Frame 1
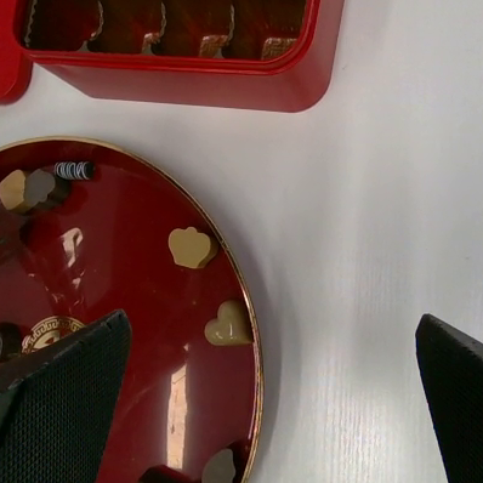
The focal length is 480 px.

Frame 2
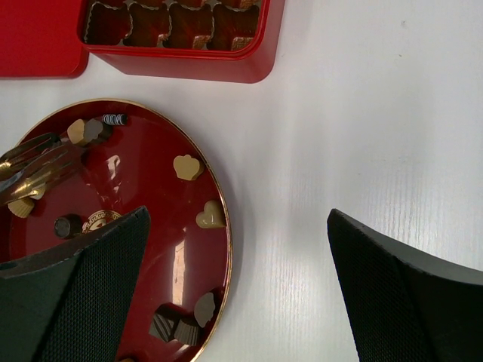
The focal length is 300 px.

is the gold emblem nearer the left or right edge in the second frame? left
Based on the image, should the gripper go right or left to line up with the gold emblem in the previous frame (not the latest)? left
